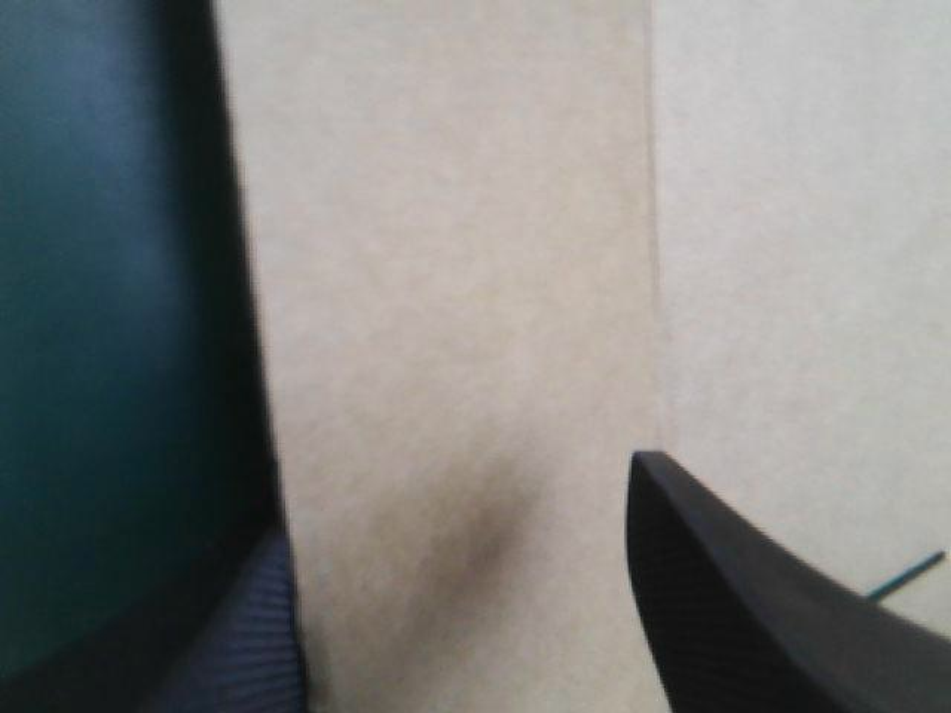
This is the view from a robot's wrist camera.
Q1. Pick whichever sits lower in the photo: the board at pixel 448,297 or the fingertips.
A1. the fingertips

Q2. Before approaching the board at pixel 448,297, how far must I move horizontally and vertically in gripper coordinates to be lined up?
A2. 0.5 cm left / 3.4 cm up

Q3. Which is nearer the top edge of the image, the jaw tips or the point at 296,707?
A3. the jaw tips

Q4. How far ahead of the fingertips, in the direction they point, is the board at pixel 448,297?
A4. approx. 0.8 cm

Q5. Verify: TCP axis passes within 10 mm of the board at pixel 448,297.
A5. no

